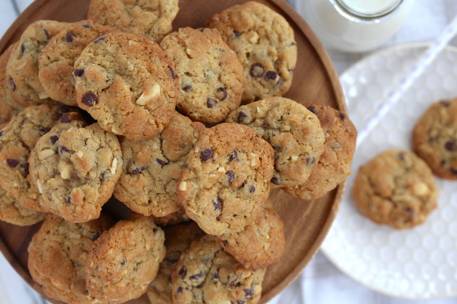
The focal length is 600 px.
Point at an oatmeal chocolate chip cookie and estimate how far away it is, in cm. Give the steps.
Location: (226, 178)
Opposite edges: (207, 232), (244, 125)
Span in the image = √((244 - 207)² + (232 - 125)²) = 113 px
Real span ≈ 6.9 cm
Distance from the camera = focal length · real span / span in the image = 600 · 6.9 / 113 = 36.6 cm
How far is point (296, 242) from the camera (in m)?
0.447
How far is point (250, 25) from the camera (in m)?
0.417
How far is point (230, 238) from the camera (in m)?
0.388
